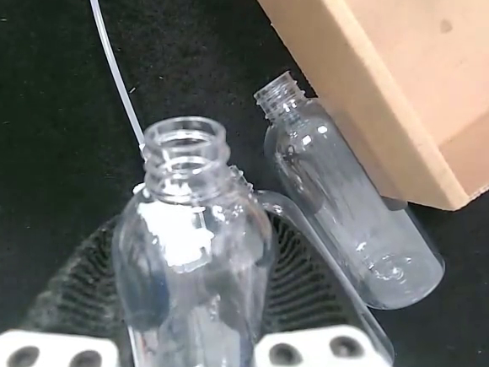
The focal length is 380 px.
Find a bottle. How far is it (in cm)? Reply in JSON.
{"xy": [379, 247], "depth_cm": 16.0}
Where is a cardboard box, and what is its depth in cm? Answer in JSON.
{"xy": [390, 46], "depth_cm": 18.8}
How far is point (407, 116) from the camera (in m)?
0.130
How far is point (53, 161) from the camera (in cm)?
17.5
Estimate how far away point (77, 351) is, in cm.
7.7
